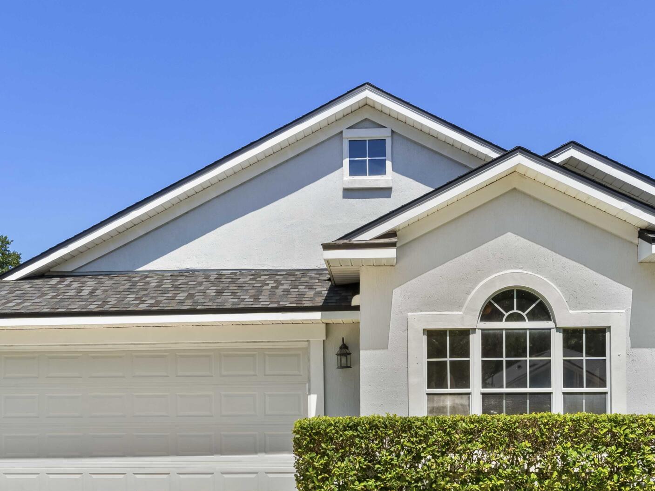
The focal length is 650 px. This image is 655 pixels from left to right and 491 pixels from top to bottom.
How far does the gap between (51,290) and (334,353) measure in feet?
16.2

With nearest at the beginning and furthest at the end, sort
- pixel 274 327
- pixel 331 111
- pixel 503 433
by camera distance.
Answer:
pixel 503 433
pixel 274 327
pixel 331 111

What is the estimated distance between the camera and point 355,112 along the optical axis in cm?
1223

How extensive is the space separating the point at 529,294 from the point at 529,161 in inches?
67.1

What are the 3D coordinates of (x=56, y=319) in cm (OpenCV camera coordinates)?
(-393, 109, 967)

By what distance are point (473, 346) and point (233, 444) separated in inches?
159

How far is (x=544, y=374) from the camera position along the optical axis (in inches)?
326

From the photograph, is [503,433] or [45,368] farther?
[45,368]

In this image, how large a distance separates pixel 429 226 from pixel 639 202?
108 inches

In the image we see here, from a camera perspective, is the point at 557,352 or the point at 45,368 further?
the point at 45,368

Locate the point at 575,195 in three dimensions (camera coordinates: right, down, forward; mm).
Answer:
(3216, -637, 8326)

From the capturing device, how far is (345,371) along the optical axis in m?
9.78

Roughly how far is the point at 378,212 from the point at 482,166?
379 centimetres

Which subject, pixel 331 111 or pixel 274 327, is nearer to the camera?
pixel 274 327

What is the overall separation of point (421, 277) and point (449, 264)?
40 centimetres

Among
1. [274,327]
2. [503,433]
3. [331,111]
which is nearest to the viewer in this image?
[503,433]

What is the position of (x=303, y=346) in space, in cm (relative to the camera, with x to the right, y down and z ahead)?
(-35, 155, 988)

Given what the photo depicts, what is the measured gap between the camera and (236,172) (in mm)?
12197

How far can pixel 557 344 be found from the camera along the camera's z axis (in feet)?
27.1

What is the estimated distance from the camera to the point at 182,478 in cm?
986

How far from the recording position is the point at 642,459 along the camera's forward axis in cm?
732

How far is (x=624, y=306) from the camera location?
821 cm

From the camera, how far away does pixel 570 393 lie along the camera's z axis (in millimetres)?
8213
